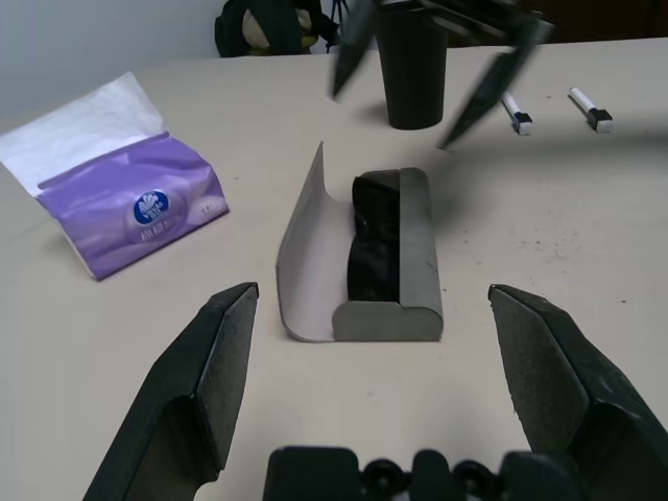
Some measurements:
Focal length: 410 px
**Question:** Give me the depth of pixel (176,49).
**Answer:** 160.0 cm

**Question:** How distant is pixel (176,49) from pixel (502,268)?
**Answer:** 174.1 cm

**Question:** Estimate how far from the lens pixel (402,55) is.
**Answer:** 40.7 cm

